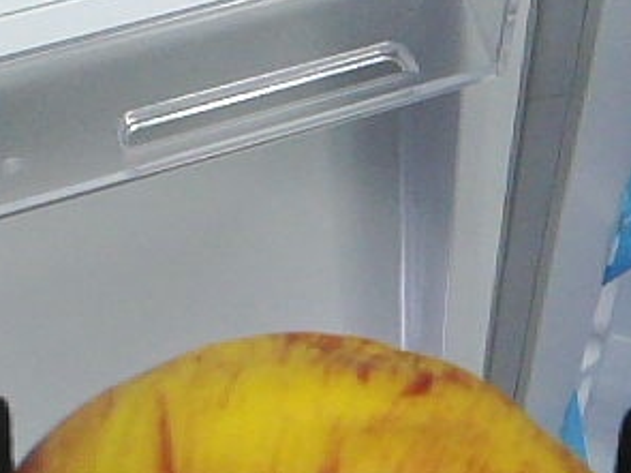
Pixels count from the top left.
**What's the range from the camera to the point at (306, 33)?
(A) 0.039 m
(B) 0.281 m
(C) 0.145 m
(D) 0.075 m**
B

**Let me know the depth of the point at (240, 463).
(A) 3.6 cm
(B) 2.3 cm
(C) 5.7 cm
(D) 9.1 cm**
D

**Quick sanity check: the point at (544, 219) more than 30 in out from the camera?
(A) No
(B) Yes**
A

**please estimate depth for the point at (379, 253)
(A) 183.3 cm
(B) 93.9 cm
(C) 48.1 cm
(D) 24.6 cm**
C

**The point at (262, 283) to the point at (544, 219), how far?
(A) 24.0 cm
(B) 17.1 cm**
B

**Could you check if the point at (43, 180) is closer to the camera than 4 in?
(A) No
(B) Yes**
A

